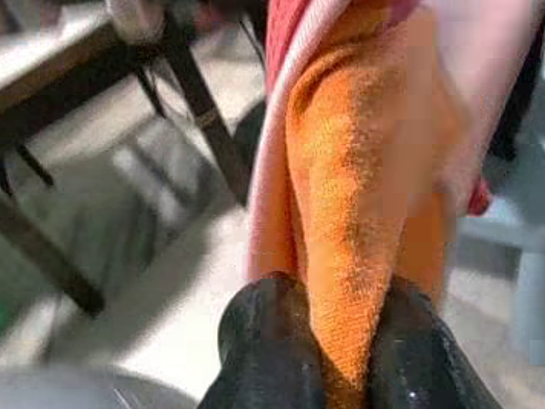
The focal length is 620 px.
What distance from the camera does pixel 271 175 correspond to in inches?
3.86

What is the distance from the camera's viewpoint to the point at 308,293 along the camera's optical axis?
79mm

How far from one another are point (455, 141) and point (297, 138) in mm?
45

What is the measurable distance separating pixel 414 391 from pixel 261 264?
3.8 cm

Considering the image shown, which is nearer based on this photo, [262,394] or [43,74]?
[262,394]

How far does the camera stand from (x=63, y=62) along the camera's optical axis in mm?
889

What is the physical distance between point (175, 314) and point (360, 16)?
1.01 m

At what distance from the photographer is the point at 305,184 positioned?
0.09 m

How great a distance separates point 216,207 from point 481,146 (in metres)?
1.07

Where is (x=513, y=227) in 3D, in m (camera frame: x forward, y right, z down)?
(0.669, 0.262, 0.025)

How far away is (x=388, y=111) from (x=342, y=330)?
3.8cm

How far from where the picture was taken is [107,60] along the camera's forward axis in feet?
2.94

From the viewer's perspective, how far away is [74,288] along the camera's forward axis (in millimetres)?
1102

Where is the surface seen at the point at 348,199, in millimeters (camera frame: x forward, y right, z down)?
(82, 10, -1)

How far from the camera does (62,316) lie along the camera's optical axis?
115.1cm

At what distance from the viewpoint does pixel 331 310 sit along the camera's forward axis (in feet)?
0.24

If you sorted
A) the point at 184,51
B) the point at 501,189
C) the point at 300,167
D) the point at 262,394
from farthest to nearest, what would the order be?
the point at 184,51 > the point at 501,189 > the point at 300,167 > the point at 262,394

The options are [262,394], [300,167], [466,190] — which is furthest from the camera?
[466,190]

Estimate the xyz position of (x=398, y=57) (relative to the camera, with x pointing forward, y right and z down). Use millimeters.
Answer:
(100, 20, -23)

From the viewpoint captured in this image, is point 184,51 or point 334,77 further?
point 184,51

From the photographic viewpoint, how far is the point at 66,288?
3.577 ft

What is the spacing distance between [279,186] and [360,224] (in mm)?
21

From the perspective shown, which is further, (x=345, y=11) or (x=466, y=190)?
(x=466, y=190)
